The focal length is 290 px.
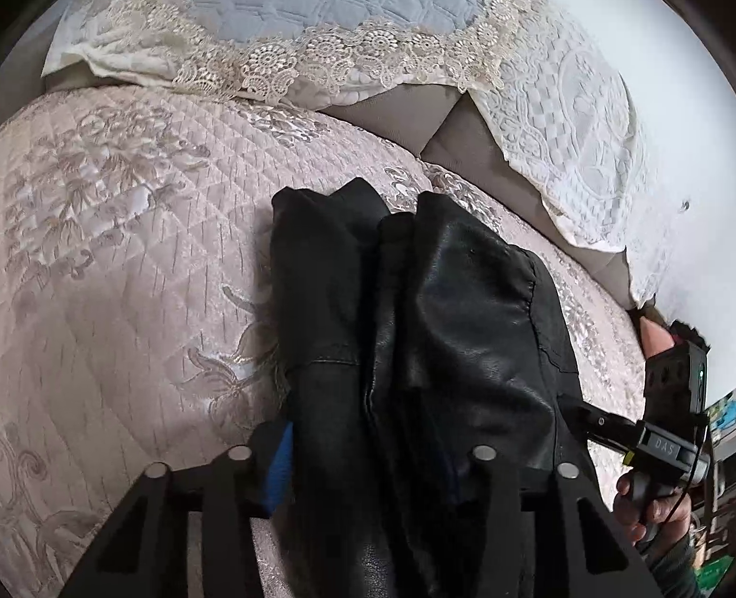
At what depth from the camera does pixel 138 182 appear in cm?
14.0

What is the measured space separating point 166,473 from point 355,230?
13.3 centimetres

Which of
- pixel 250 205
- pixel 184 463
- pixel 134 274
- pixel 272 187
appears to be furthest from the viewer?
pixel 272 187

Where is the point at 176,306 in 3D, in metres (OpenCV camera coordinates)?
(-0.088, 0.002, 0.116)

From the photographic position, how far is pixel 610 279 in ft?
2.346

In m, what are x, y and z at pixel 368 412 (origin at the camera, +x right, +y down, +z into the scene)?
(0.000, 0.041, 0.100)

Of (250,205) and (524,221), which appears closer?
(250,205)

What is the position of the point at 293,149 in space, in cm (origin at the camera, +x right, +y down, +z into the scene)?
(-7.2, -14.7, 25.4)

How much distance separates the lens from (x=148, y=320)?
0.104 m

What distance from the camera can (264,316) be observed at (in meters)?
0.138

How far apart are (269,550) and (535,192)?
619mm

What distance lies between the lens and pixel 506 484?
2.29 inches

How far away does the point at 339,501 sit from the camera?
3.14 inches

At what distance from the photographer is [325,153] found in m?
0.280

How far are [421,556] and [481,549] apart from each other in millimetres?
50

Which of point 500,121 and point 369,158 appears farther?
point 500,121

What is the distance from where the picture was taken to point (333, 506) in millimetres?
79

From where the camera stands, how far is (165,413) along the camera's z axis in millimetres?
88

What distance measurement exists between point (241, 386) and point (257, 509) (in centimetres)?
6.3

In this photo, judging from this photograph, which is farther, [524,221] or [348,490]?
[524,221]

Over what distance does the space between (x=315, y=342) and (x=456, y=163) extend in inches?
19.04

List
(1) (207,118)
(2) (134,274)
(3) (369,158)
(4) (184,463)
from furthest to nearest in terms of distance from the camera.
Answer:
(3) (369,158) > (1) (207,118) > (2) (134,274) > (4) (184,463)

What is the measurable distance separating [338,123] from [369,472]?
40.9 centimetres
